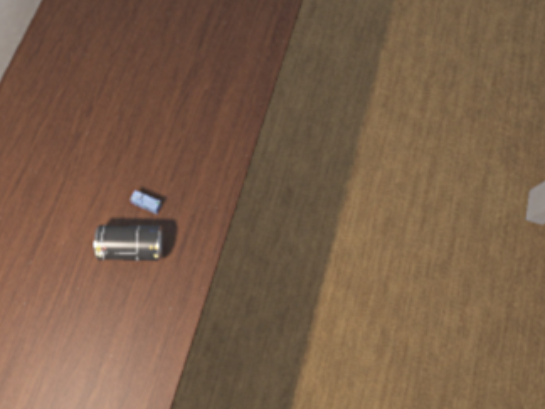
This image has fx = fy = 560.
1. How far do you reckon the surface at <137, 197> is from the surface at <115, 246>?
Approximately 11.4 cm
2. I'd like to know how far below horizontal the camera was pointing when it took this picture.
Approximately 72°
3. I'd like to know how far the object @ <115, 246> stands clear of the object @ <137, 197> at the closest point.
Approximately 3.3 cm
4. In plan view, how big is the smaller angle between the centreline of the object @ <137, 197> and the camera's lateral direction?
Approximately 22°
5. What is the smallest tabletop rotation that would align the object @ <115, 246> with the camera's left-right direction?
Approximately 0°
